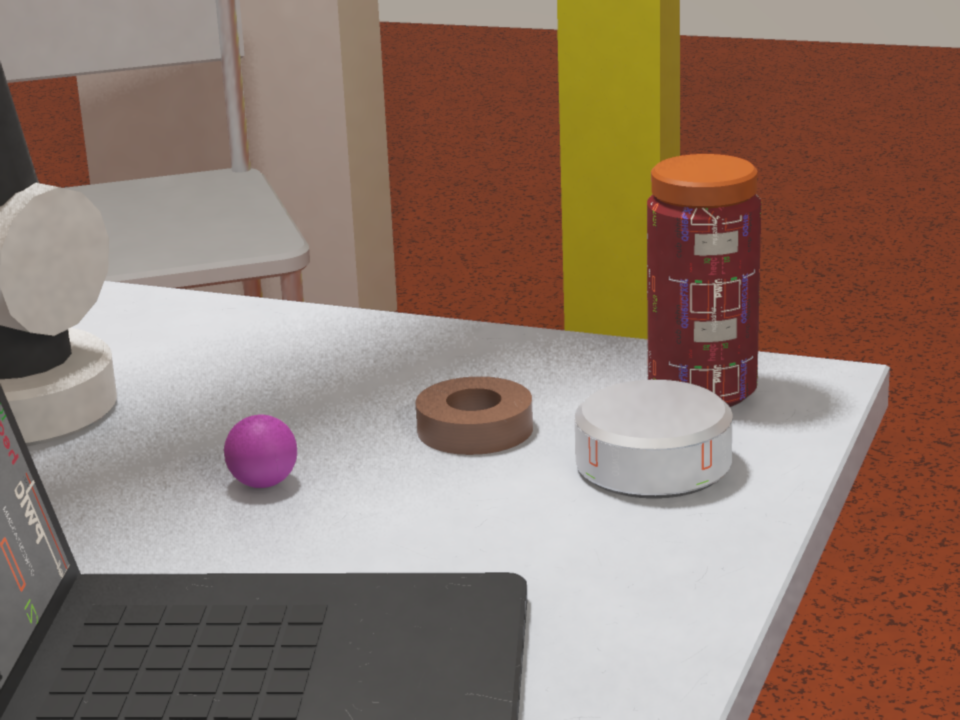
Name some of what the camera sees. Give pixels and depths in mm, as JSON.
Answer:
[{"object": "jar", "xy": [704, 274], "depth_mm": 1014}]

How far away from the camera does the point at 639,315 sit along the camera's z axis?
10.378 feet

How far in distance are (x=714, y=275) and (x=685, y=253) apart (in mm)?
21

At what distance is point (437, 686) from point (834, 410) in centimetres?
36.9

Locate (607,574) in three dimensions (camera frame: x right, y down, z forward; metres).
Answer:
(0.062, 0.105, 0.881)

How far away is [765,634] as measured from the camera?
82.9 centimetres

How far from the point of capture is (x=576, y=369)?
1117 millimetres

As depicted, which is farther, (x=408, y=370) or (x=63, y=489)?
(x=408, y=370)

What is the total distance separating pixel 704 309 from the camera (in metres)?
1.022

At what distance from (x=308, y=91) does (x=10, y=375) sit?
2.085m

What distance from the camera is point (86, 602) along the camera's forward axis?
2.796 ft

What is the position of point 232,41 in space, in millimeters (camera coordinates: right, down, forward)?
(-350, -451, 2557)

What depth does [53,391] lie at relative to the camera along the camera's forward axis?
1038mm

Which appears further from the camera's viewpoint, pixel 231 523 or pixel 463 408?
pixel 463 408

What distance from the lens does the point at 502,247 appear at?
144.77 inches

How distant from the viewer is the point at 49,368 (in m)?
1.059

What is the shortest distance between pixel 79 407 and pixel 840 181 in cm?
314.7

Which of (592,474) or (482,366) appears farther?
(482,366)
